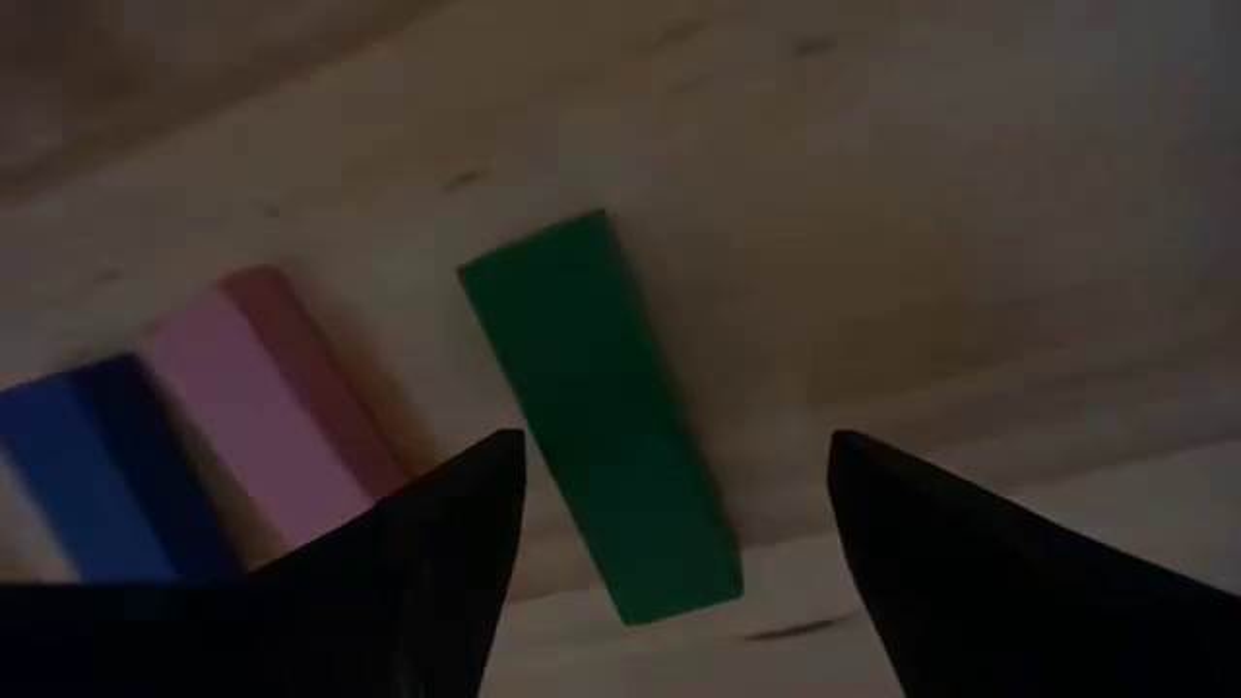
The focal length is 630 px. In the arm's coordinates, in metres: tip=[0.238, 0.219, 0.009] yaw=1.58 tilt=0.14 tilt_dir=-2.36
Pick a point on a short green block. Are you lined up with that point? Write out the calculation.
Short green block: pixel (598, 417)
Where the gripper would land: (683, 457)
Gap right in the image ≈ -0.015 m
Gap up in the image ≈ 0.007 m
Image right, in the arm's axes = (cos(yaw), sin(yaw)) = (cos(1.58), sin(1.58)) = (-0.009, 1.000)
Image up, in the arm's axes = (-sin(yaw), cos(yaw)) = (-1.000, -0.009)
Move = gap right × image right + gap up × image up = -0.015 × (-0.009, 1.000) + 0.007 × (-1.000, -0.009) = (-0.007, -0.015) m
New position = tip + move = (0.238, 0.219) + (-0.007, -0.015) = (0.231, 0.204) m
Distance to move = √((-0.007)² + (-0.015)²) = 0.017 m
Lined up (within 0.02 m)? 0.017 < 0.02, so yes
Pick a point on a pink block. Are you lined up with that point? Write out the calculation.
Pink block: pixel (287, 417)
Where the gripper would land: (683, 457)
Gap right in the image ≈ -0.078 m
Gap up in the image ≈ 0.003 m
Image right, in the arm's axes = (cos(yaw), sin(yaw)) = (cos(1.58), sin(1.58)) = (-0.009, 1.000)
Image up, in the arm's axes = (-sin(yaw), cos(yaw)) = (-1.000, -0.009)
Move = gap right × image right + gap up × image up = -0.078 × (-0.009, 1.000) + 0.003 × (-1.000, -0.009) = (-0.002, -0.078) m
New position = tip + move = (0.238, 0.219) + (-0.002, -0.078) = (0.236, 0.141) m
Distance to move = √((-0.002)² + (-0.078)²) = 0.078 m
Lined up (within 0.02 m)? 0.078 ≥ 0.02, so no
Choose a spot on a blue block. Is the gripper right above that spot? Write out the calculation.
Blue block: pixel (78, 466)
Where the gripper would land: (683, 457)
Gap right in the image ≈ -0.123 m
Gap up in the image ≈ -0.008 m
Image right, in the arm's axes = (cos(yaw), sin(yaw)) = (cos(1.58), sin(1.58)) = (-0.009, 1.000)
Image up, in the arm's axes = (-sin(yaw), cos(yaw)) = (-1.000, -0.009)
Move = gap right × image right + gap up × image up = -0.123 × (-0.009, 1.000) + (-0.008) × (-1.000, -0.009) = (0.009, -0.123) m
New position = tip + move = (0.238, 0.219) + (0.009, -0.123) = (0.247, 0.096) m
Distance to move = √(0.009² + (-0.123)²) = 0.123 m
Lined up (within 0.02 m)? 0.123 ≥ 0.02, so no
